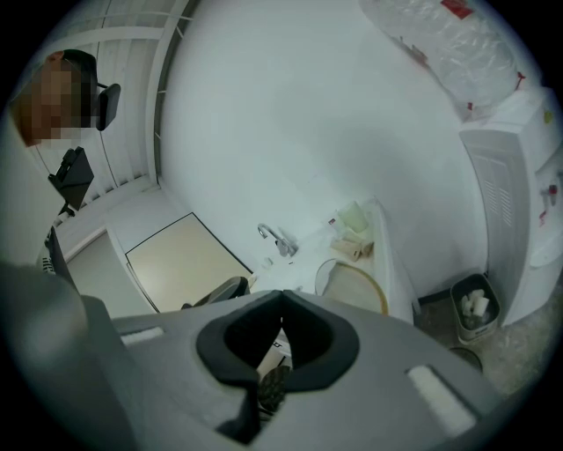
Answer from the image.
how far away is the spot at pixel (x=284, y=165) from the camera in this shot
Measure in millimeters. about 560 mm
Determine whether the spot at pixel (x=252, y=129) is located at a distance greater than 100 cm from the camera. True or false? false
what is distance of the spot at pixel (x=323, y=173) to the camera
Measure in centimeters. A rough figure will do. about 49 cm
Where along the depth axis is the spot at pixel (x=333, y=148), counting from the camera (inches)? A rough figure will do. about 17 in
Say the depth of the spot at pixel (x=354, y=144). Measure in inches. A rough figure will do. about 15 in
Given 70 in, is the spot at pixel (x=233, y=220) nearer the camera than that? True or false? true
